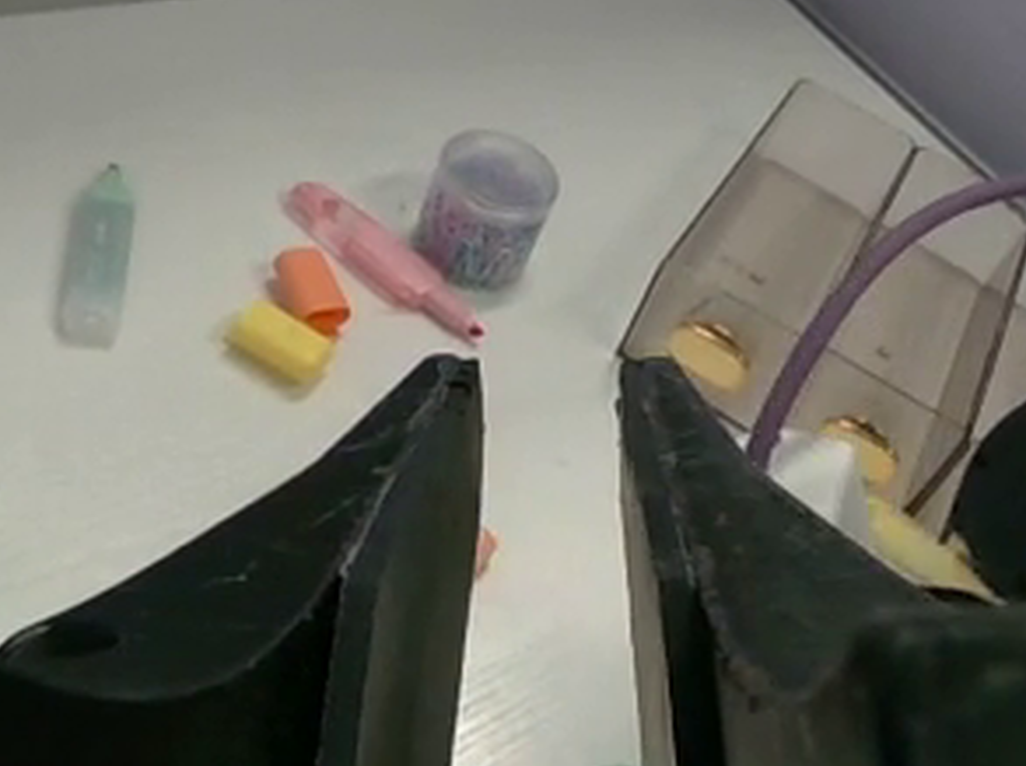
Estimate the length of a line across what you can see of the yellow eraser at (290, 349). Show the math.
True size ≈ 4.4 cm
Endpoints: (235, 315), (324, 370)
Apparent size = √((324 - 235)² + (370 - 315)²) = 105 px
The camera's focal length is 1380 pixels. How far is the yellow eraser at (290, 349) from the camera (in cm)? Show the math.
Distance = focal length × true size / apparent size = 1380 × 4.4 / 105 = 57.8 cm
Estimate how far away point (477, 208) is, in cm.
62.5
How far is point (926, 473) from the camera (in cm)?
61.5
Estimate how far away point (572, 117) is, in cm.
79.0
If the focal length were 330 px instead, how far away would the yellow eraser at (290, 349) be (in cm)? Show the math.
Distance = focal length × true size / apparent size = 330 × 4.4 / 105 = 13.8 cm
